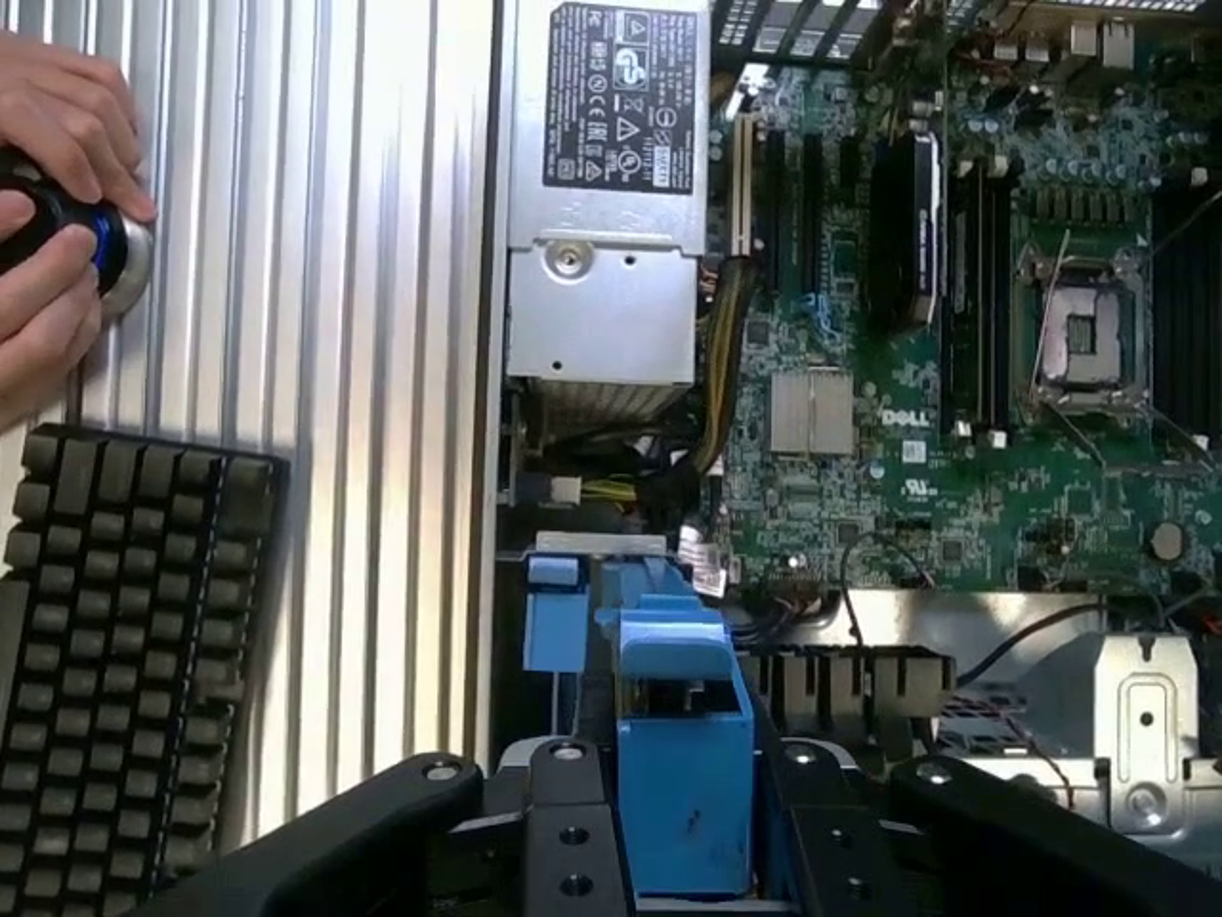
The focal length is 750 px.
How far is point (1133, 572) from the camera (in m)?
0.415
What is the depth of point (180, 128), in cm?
41.0
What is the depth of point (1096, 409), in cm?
40.6
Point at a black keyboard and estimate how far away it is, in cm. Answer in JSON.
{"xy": [138, 553], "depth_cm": 36.4}
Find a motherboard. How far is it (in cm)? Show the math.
Location: (990, 402)
Edges: (962, 588), (970, 44)
Span in the image = √((970 - 962)² + (588 - 44)²) = 544 px
Actual span ≈ 29.8 cm
Depth = focal length × actual span / span in the image = 750 × 29.8 / 544 = 41.1 cm
